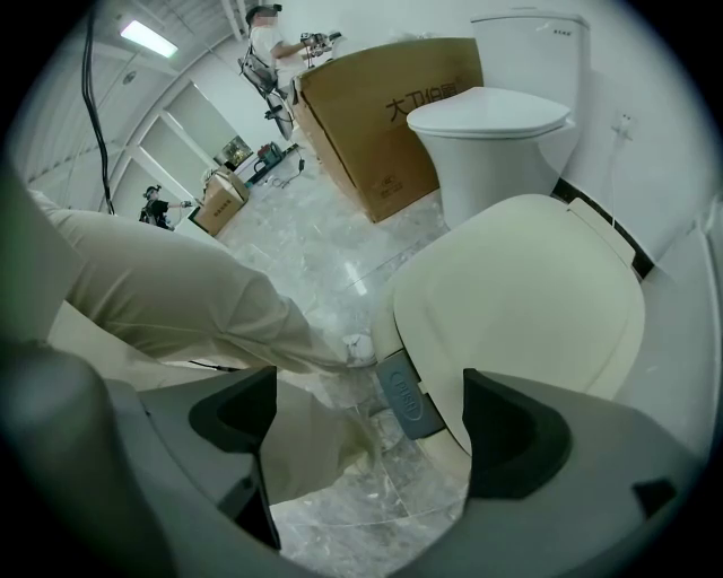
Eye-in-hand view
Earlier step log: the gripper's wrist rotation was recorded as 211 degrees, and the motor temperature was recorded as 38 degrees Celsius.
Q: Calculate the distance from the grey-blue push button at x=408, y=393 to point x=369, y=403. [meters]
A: Around 0.445 m.
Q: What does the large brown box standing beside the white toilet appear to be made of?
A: The large brown box appears to be made of cardboard.
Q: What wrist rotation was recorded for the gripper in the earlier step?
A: The recorded wrist rotation was 211 degrees.
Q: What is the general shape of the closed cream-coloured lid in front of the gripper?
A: Broad with rounded corners
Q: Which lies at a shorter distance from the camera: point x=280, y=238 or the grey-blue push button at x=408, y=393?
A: The grey-blue push button at x=408, y=393.
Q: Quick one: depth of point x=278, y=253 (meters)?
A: Around 0.997 m.
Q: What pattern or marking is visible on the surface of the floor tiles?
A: Grey and white marble-like veining
